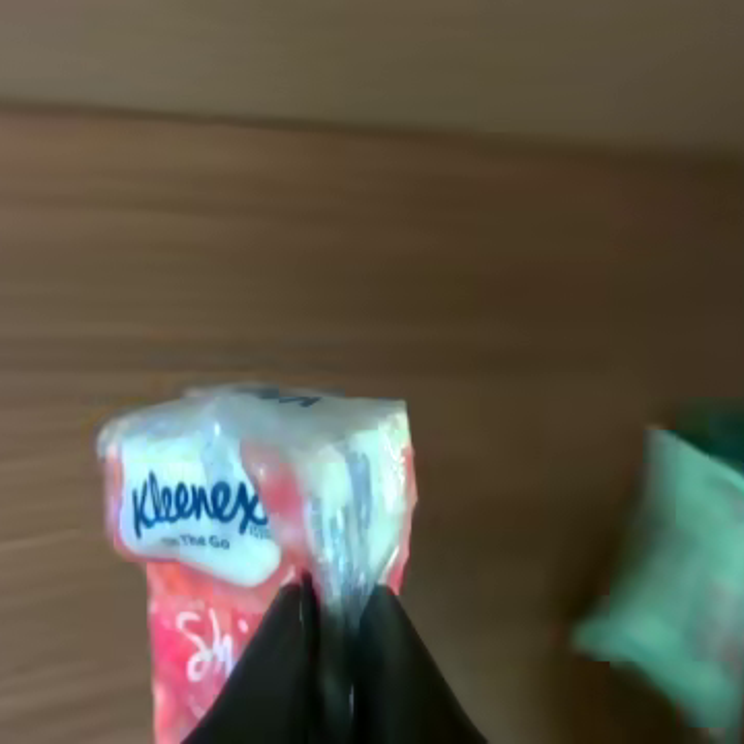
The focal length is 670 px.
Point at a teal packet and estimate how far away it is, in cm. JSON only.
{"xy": [678, 623], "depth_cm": 31.4}
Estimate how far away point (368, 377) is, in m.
0.306
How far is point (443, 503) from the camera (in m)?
0.304
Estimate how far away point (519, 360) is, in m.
0.347
